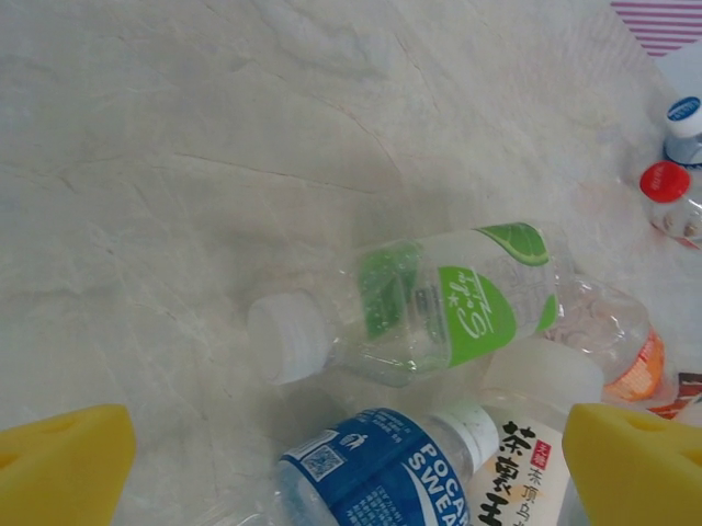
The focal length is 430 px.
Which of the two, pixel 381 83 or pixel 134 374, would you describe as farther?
pixel 381 83

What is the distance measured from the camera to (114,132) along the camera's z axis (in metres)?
0.162

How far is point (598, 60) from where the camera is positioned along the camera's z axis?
0.369 m

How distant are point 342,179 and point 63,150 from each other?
0.387 ft

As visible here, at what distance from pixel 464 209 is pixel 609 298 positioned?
3.71 inches

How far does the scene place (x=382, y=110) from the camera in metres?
0.234

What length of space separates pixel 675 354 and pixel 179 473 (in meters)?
0.434

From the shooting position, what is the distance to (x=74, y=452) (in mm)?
74

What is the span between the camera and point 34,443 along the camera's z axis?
0.072 m

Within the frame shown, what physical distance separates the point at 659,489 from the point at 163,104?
190mm

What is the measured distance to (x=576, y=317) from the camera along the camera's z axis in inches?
9.39

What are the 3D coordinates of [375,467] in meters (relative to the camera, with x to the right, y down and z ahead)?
(0.011, 0.071, 0.149)

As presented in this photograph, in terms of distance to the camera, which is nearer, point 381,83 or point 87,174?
point 87,174

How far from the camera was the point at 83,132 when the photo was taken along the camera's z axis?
0.512 feet

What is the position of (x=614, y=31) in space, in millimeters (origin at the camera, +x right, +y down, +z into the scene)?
(248, -214, 391)

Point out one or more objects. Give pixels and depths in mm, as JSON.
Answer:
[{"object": "blue-labelled bottle", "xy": [373, 466], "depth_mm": 149}]

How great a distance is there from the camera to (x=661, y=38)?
0.421 meters

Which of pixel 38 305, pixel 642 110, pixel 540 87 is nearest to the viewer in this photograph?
pixel 38 305
